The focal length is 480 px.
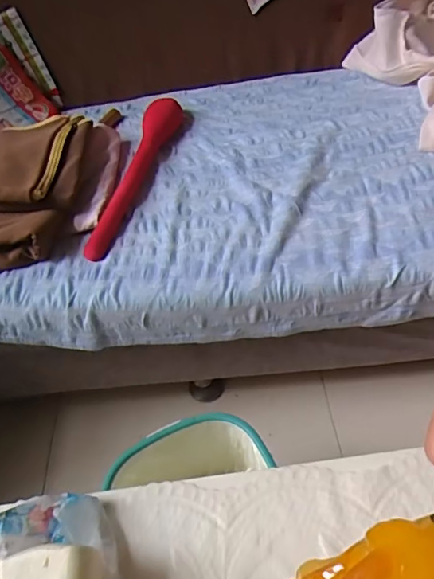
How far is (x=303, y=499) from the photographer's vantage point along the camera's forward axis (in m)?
0.402

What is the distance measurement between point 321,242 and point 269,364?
28.1 centimetres

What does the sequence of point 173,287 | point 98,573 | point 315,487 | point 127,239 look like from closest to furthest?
1. point 98,573
2. point 315,487
3. point 173,287
4. point 127,239

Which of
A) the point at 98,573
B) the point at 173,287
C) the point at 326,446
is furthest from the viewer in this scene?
the point at 326,446

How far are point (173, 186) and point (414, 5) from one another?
677 millimetres

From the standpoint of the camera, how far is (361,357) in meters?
0.934

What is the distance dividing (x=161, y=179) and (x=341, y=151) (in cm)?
36.3

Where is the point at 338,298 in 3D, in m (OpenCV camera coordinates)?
(0.195, 0.014, 0.767)

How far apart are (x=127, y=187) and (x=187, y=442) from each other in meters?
0.487

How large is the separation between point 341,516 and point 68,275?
0.590 metres

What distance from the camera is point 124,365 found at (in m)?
0.960

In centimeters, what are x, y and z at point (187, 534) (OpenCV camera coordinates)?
(-2.4, 20.4, 39.8)

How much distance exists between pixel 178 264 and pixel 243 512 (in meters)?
0.467

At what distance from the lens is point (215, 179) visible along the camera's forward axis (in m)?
0.951

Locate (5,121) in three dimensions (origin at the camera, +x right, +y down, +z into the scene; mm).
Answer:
(-503, -400, 1140)

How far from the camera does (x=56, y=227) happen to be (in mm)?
836

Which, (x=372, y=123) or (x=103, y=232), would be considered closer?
(x=103, y=232)

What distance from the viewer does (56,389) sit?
0.986m

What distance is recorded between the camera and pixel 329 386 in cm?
103.8

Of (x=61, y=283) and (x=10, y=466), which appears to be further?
(x=10, y=466)

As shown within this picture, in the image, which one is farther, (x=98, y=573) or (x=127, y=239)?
(x=127, y=239)

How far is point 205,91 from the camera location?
3.858ft

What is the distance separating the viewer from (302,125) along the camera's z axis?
40.52 inches
